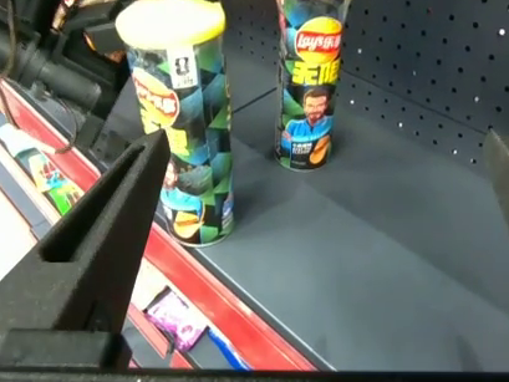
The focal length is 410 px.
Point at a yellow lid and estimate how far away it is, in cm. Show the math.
Position in the image: (167, 21)
Endpoints: (117, 29), (223, 12)
Span in the image = sqrt((223 - 117)^2 + (29 - 12)^2) = 107 px
True span: about 6.5 cm
Distance = focal length * true span / span in the image = 410 * 6.5 / 107 = 24.9 cm
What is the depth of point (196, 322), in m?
0.741
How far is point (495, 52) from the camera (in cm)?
39.9
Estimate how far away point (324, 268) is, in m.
0.370
